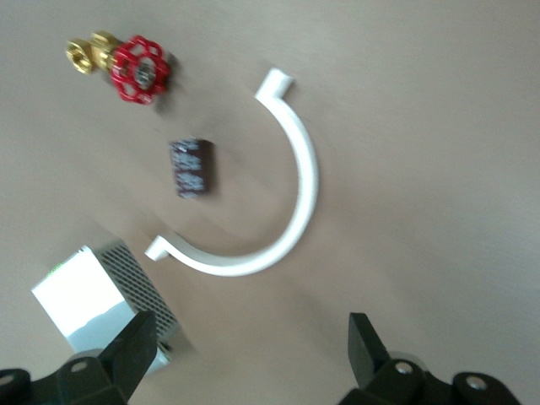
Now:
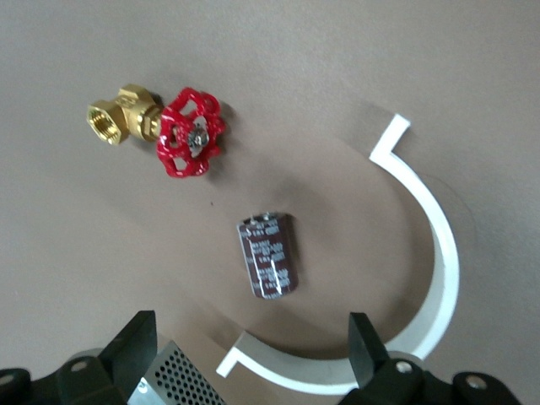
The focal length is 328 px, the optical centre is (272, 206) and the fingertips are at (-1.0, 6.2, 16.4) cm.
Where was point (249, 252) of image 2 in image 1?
[173, 161]
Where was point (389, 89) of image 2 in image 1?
[283, 54]
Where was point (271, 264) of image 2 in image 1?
[189, 171]
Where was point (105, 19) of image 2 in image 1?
out of view
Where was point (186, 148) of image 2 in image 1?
[133, 78]
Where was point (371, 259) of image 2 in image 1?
[263, 179]
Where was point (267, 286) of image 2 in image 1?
[186, 187]
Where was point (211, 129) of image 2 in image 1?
[156, 70]
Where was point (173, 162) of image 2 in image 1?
[123, 87]
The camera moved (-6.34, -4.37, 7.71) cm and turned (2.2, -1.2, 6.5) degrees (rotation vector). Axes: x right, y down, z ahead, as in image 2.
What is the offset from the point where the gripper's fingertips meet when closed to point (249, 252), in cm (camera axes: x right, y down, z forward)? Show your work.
In image 1: (173, 161)
Lens distortion: small
With the camera's turn undone = (173, 161) rotated by (-2.2, 1.2, -6.5) degrees = (177, 185)
Parallax in x = 177 − 249 = -72 px
Pixels from centre = 177 − 272 = -95 px
Depth = (focal length × move right − pixels from centre × move ahead) ÷ parallax = (328 × (-6.34) − (-95) × 7.71) ÷ (-72) = (-2079.52 − (-732.45)) ÷ (-72) = -1347.07 ÷ (-72) = 18.7 cm
Right of the camera = (x − centre x) × depth ÷ focal length = (249 − 272) × 18.7 ÷ 328 = -1.3 cm
Down from the camera = (y − centre y) × depth ÷ focal length = (252 − 206) × 18.7 ÷ 328 = 2.6 cm
From the fingertips = (right, down, depth) − fingertips = (-1.3, 2.6, 18.7) − (-1.0, 6.2, 16.4) = (-0.3, -3.6, 2.3) cm
Would closing now pinch that exact spot? no
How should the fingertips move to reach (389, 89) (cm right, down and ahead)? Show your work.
In image 1: (283, 54)
Lens distortion: small
With the camera's turn undone = (283, 54) rotated by (-2.2, 1.2, -6.5) degrees = (273, 68)
Parallax in x = 273 − 389 = -116 px
Pixels from centre = 273 − 272 = 1 px
Depth = (focal length × move right − pixels from centre × move ahead) ÷ parallax = (328 × (-6.34) − 1 × 7.71) ÷ (-116) = (-2079.52 − 7.71) ÷ (-116) = -2087.23 ÷ (-116) = 18.0 cm
Right of the camera = (x − centre x) × depth ÷ focal length = (389 − 272) × 18.0 ÷ 328 = 6.4 cm
Down from the camera = (y − centre y) × depth ÷ focal length = (89 − 206) × 18.0 ÷ 328 = -6.4 cm
From the fingertips = (right, down, depth) − fingertips = (6.4, -6.4, 18.0) − (-1.0, 6.2, 16.4) = (7.4, -12.6, 1.6) cm
Would closing now pinch that exact spot? no
